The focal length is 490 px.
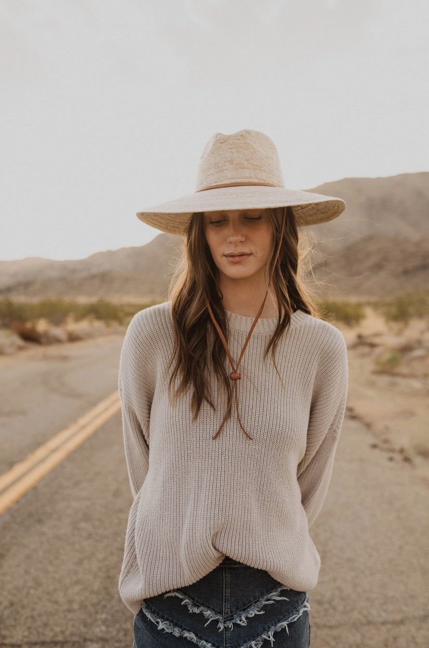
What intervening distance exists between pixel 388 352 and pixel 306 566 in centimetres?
981

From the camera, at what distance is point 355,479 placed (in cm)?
431

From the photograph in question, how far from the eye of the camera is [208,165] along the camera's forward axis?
1.71 m

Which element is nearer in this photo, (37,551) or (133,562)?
(133,562)

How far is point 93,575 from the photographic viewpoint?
285 centimetres

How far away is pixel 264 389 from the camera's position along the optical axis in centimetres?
154

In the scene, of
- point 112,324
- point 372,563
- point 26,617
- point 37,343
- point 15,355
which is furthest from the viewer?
point 112,324

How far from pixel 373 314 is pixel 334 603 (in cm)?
3113

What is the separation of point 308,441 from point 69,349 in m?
12.3

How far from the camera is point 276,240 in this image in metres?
1.70

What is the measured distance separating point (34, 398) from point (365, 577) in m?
5.54

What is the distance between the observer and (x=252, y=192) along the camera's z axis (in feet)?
5.15

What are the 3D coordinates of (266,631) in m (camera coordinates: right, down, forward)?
(0.15, 0.86, 1.39)

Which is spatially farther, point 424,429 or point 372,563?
point 424,429

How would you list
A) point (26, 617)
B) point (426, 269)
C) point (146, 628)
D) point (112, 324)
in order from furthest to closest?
point (426, 269), point (112, 324), point (26, 617), point (146, 628)

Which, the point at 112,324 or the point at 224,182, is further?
the point at 112,324

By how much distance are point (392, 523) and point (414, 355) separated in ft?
24.2

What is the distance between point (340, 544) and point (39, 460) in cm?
280

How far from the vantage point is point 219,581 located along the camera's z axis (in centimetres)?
142

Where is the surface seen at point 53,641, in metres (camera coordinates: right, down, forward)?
(-0.75, 1.48, 2.30)

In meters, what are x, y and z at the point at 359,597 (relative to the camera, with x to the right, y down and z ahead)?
(0.79, 1.48, 2.68)

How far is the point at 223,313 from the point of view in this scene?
1.61 m

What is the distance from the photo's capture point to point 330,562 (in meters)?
3.03
